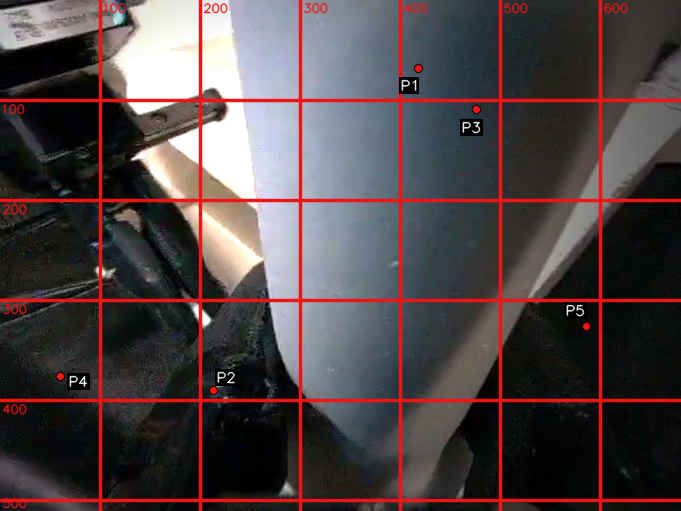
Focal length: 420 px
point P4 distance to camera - 7.4 inches
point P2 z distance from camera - 2.6 inches
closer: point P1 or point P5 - Point P1
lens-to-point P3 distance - 1.6 inches
